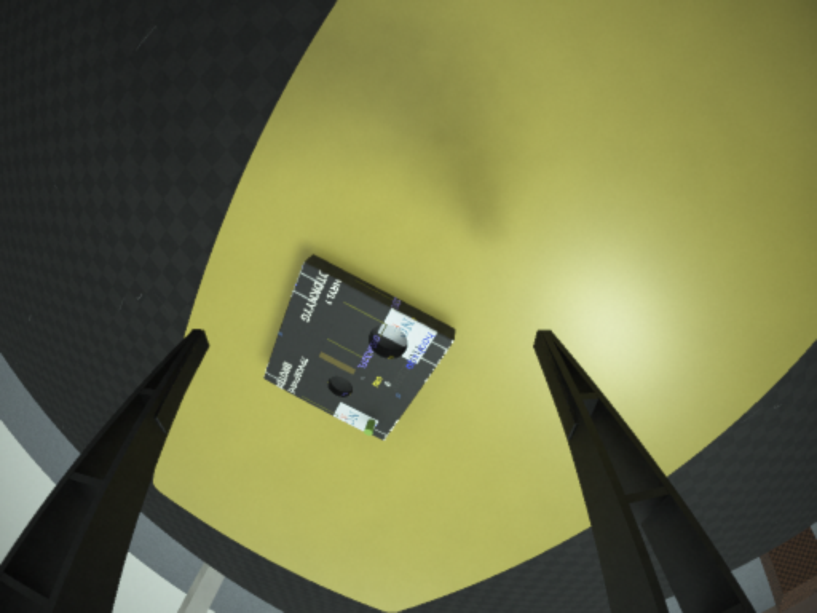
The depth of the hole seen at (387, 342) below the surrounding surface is 0.7 centimeters.
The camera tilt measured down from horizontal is 61°.
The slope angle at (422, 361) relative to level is 0°.
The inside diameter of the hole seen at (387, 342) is 1.6 centimeters.
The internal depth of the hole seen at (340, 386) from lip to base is 0.4 centimeters.
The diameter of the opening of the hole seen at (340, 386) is 1.2 centimeters.
